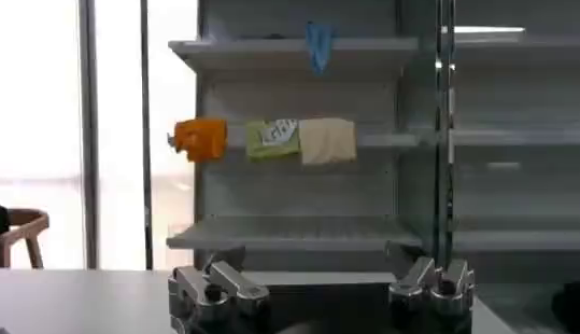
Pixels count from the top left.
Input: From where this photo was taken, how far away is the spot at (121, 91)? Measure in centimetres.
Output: ~195 centimetres
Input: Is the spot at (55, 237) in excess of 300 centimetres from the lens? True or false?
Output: false
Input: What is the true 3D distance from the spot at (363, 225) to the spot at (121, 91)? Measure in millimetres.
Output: ~1452 millimetres
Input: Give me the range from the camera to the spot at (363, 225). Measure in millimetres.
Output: ~1440 millimetres
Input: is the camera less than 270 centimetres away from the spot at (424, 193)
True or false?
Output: true
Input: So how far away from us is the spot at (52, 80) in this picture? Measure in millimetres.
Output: ~2021 millimetres
